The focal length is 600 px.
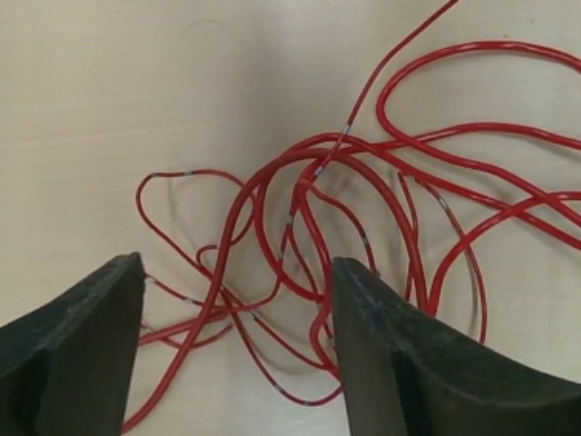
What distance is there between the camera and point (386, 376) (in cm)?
9.0

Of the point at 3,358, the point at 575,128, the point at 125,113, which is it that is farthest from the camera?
the point at 125,113

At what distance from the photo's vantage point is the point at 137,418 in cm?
21.4

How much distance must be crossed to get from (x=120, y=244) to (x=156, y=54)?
0.069 m

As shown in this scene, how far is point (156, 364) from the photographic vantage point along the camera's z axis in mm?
213

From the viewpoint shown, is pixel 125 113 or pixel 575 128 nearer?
pixel 575 128

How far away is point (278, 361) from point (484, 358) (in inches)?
5.04

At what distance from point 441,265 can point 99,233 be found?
0.120 meters

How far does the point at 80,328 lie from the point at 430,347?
0.184 ft

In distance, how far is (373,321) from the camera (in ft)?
0.333

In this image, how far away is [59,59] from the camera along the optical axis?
0.717 ft

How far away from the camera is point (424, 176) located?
0.196 m

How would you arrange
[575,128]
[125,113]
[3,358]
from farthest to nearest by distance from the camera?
[125,113] > [575,128] > [3,358]

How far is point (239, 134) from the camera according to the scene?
208 millimetres

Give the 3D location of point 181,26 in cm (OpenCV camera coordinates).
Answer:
(-3.9, -6.8, 21.1)

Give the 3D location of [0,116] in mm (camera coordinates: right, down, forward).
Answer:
(-111, -39, 222)

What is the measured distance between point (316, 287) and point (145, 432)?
0.267 feet

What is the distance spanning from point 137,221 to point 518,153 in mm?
130

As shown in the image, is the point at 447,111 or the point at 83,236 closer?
the point at 447,111

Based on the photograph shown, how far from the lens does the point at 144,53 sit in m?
0.213

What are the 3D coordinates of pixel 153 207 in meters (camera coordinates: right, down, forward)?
(-0.049, -0.004, 0.213)

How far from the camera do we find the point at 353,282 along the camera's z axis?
0.123 m
